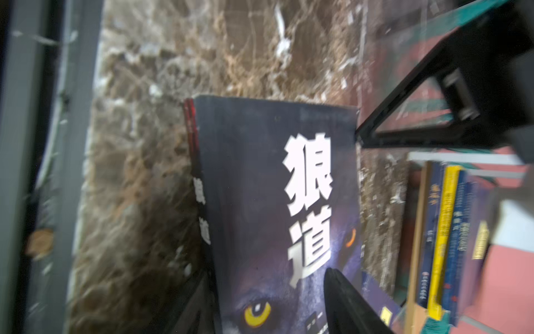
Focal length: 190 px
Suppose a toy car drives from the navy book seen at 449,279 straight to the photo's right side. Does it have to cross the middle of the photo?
no

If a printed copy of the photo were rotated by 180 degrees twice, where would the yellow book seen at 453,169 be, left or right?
right

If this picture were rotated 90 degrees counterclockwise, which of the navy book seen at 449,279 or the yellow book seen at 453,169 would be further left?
the yellow book

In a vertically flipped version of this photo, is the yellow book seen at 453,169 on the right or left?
right

